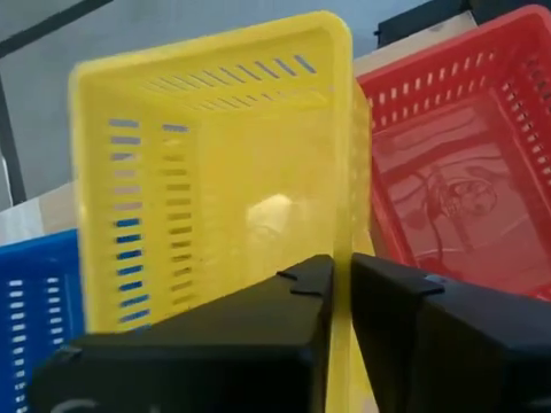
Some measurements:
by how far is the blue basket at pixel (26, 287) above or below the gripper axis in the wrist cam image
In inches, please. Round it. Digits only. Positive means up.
-3
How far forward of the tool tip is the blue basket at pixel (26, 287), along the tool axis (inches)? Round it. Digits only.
5
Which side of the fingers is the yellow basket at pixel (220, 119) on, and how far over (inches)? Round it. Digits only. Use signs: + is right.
-2
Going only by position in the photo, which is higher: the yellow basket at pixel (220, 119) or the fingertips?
the yellow basket at pixel (220, 119)
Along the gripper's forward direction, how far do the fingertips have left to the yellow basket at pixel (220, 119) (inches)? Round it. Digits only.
3
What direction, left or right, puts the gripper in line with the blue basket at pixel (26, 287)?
left
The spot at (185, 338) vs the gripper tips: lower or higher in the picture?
lower
